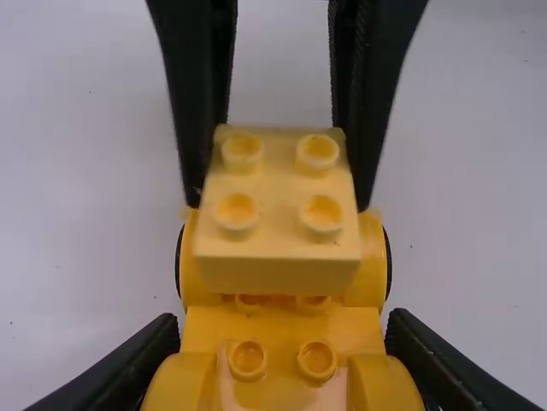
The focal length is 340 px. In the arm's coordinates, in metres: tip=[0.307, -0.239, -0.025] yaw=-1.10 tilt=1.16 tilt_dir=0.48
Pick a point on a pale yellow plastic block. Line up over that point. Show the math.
Pale yellow plastic block: at (278, 229)
Spot straight below the gripper: (282, 330)
Error right in the picture ≈ 0.001 m
Error up in the picture ≈ 0.007 m
Picture right, in the arm's axes = (cos(yaw), sin(yaw)) = (cos(-1.10), sin(-1.10)) = (0.454, -0.891)
Picture up, in the arm's axes = (-sin(yaw), cos(yaw)) = (0.891, 0.454)
Move = error right × picture right + error up × picture up = 0.001 × (0.454, -0.891) + 0.007 × (0.891, 0.454) = (0.007, 0.002) m
Target = tip + move = (0.307, -0.239) + (0.007, 0.002) = (0.314, -0.237) m
Distance to move = √(0.007² + 0.002²) = 0.007 m
Already lined up (within 0.02 m)? 0.007 < 0.02, so yes
